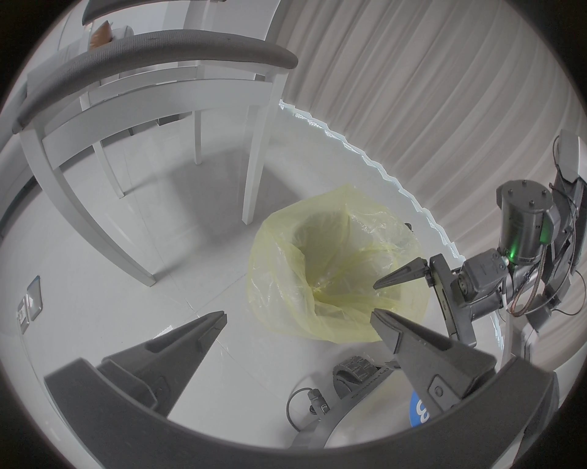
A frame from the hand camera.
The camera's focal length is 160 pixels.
**What's farther from the viewpoint: the point at column 433, row 265 or the point at column 252, row 350?**
The point at column 252, row 350.

**Is the point at column 432, row 221 further back in the scene than the point at column 319, row 350?**
Yes.

**The point at column 174, row 312 — depth?**
Roughly 30.0 centimeters.

**How far back from the lens is the point at column 367, row 128?**
Roughly 107.4 centimeters.

